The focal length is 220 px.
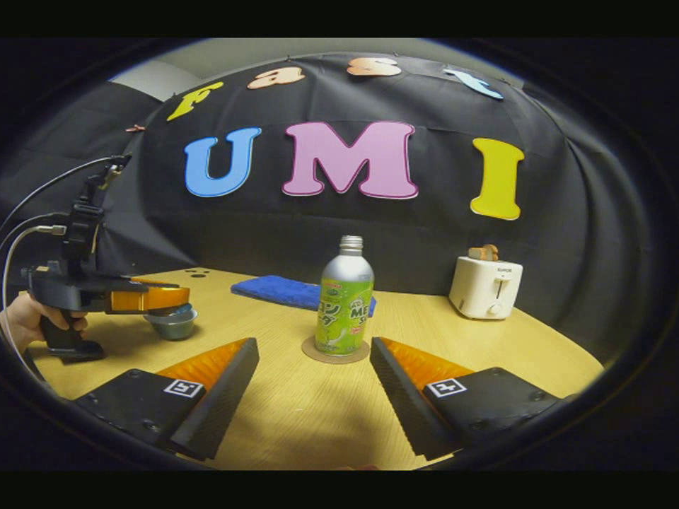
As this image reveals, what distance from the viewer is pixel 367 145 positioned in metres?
0.498

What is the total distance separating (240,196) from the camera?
1.924 feet

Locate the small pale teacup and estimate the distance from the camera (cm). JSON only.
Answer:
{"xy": [173, 329], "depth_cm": 20.3}

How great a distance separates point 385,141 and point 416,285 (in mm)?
467

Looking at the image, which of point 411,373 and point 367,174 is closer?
point 411,373

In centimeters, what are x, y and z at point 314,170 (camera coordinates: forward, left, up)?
(53.8, 6.1, 26.0)

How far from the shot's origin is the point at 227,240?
25.04 inches

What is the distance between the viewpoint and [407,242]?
56.1cm

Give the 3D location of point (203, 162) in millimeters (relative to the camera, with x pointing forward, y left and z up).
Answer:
(546, 445, 377)

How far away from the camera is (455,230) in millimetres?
526

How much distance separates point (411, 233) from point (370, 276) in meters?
0.349

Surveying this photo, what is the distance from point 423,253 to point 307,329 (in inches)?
15.50

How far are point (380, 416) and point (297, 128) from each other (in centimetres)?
70.7

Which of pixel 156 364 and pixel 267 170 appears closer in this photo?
pixel 156 364

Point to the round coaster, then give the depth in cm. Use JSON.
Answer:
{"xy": [312, 350], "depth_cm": 25.8}

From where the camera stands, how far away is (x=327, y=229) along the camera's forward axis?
0.583 m

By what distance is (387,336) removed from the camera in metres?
0.318

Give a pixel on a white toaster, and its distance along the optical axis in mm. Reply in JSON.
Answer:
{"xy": [487, 286], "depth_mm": 370}

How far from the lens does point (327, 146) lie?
0.511 metres
